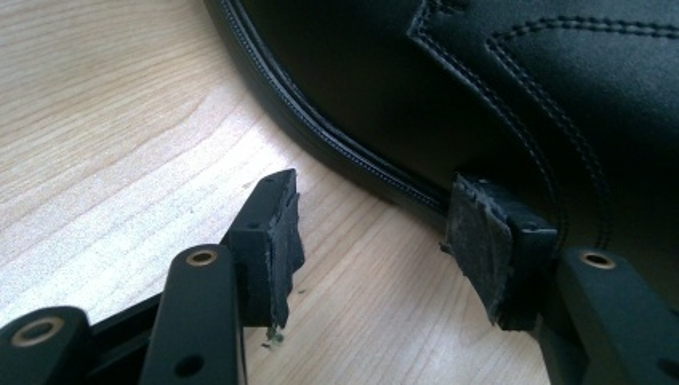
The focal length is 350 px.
Depth to the point at <64, 121>, please. [millimetres]
The distance between the lens and the point at <64, 121> is 107 mm.
What's the spatial distance between the point at <404, 302> and the point at <120, 55>? [millimetres]
The point at <120, 55> lies at a distance from the point at <404, 302> of about 131 mm.
What is the true 3D distance from the point at <341, 74> to the point at <594, 141>? [millimetres]
The distance from the point at <341, 74> to the point at <594, 141> is 69 mm.
What's the distance to the point at <120, 55> from the camera position? [millimetres]
The camera's distance to the point at <120, 55> comes out to 119 mm.
Compare the point at <594, 141> with the point at <341, 74>: which one is closer to the camera?
Depth-wise, of the point at <594, 141> and the point at <341, 74>, the nearer is the point at <594, 141>.
Depth to the point at <404, 302>, please. [millimetres]
From the viewpoint of this photo, the point at <404, 302> is 123 mm away.
Is the point at <468, 340> farther from the camera than the point at <385, 34>?
yes
Please give distance of the point at <64, 121> from the point at <468, 340>. [millimetres]
Measured in 3D, the distance from the point at <64, 121> to the point at <468, 340> is 154 mm.
